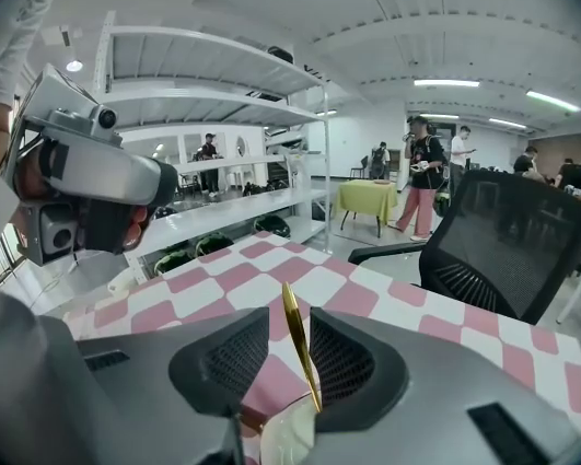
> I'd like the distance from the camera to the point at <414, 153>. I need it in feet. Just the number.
5.3
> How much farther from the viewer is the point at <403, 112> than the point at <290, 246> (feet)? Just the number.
10.1
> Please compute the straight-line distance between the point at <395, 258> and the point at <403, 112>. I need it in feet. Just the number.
15.0
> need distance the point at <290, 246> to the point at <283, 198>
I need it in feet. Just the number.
4.1
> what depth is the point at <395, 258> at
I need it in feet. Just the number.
5.4
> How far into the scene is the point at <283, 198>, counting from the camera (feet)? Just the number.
5.3
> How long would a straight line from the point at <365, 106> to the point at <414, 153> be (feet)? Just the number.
12.4
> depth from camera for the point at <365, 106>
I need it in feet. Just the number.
13.1
